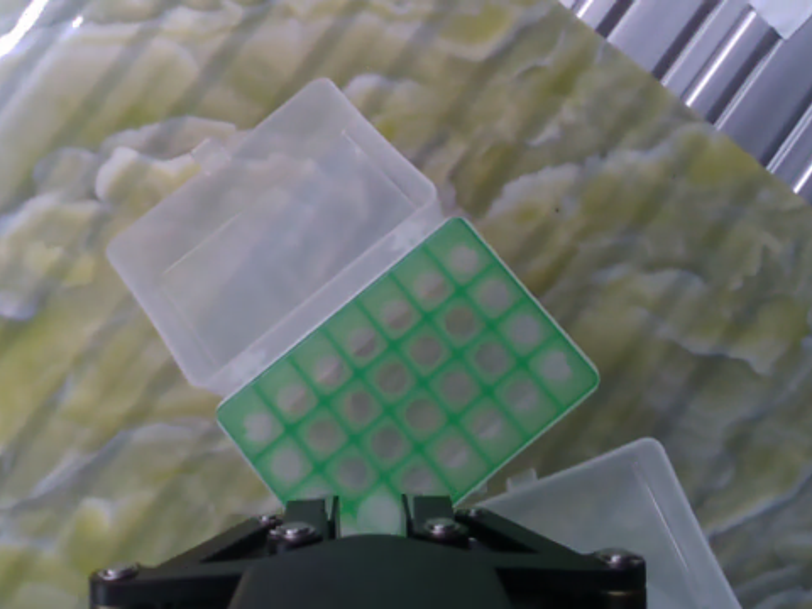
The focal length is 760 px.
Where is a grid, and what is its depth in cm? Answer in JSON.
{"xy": [438, 373], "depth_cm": 28.9}
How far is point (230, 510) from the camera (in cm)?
41.8
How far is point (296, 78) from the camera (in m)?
0.420
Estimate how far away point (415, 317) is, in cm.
29.2
